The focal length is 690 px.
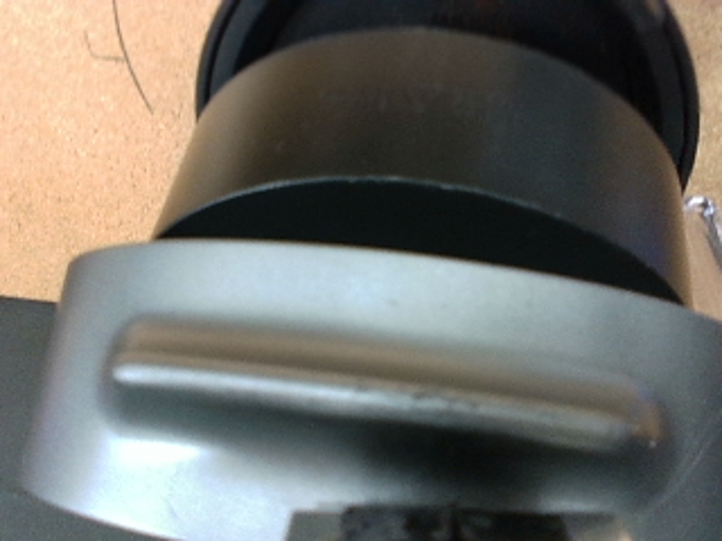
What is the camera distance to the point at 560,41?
15.6 cm

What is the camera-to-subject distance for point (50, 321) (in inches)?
23.79

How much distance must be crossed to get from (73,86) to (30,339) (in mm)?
226

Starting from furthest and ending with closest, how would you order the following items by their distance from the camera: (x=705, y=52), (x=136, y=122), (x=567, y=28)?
(x=136, y=122), (x=705, y=52), (x=567, y=28)

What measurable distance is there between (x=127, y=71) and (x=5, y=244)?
219 mm

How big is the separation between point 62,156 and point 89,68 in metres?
0.08

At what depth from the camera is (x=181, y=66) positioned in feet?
1.52

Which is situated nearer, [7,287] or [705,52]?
[705,52]

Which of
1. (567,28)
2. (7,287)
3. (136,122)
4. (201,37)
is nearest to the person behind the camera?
(567,28)

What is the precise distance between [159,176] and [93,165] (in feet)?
0.17

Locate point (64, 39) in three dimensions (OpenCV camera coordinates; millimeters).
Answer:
(-207, -154, 466)

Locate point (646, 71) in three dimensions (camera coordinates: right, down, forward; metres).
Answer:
(0.060, -0.043, 0.151)

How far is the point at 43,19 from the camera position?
0.46 m

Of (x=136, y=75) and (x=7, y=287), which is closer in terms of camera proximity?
(x=136, y=75)

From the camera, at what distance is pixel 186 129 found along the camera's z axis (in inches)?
19.43

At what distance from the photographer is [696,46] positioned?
40.5cm

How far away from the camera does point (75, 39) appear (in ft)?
1.52

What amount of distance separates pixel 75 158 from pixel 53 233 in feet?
0.27

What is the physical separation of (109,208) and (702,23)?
0.43 m

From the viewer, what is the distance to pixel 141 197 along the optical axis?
21.16 inches

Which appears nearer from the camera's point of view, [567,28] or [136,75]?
[567,28]

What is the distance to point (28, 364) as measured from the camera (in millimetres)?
561

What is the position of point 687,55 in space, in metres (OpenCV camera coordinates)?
(0.066, -0.045, 0.147)
